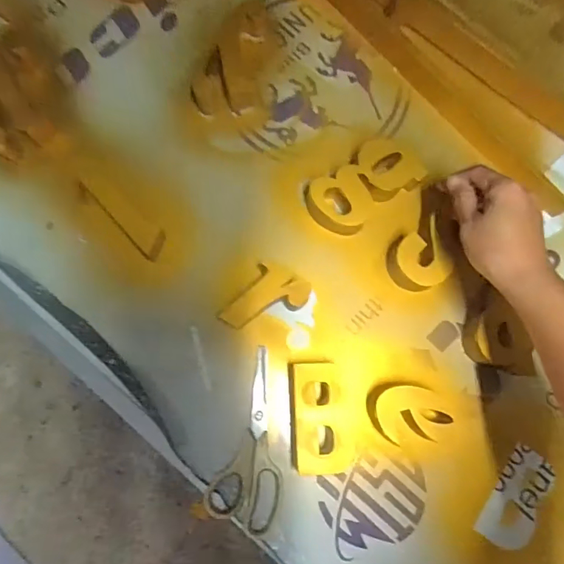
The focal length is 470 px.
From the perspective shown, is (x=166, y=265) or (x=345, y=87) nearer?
(x=166, y=265)

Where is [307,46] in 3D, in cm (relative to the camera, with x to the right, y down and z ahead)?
(3.3, -29.9, 60.2)

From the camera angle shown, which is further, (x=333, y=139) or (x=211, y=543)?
(x=211, y=543)

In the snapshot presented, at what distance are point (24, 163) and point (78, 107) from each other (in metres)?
0.091

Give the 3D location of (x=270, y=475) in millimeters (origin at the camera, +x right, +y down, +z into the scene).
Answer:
(-13, 205, 502)

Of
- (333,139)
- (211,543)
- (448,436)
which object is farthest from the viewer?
(211,543)

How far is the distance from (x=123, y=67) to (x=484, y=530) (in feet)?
2.224

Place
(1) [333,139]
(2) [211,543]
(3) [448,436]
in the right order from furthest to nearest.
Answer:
(2) [211,543] > (1) [333,139] > (3) [448,436]

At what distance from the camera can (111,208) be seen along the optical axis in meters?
0.534

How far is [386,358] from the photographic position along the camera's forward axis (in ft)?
1.781

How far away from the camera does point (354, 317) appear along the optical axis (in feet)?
1.783

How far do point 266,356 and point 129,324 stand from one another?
153 mm

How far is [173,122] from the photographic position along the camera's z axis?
565 millimetres

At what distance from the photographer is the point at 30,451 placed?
1193 mm

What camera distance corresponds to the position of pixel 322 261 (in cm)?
54.9

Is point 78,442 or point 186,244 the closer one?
point 186,244

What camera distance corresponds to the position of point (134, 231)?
1.744 feet

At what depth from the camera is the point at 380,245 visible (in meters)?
0.559

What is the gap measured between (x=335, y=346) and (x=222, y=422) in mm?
149

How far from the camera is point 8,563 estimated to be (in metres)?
1.102

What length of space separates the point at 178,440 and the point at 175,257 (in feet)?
0.653

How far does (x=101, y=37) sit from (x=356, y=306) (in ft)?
1.492

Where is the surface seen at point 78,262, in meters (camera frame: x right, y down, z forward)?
(-0.224, -0.021, 0.521)
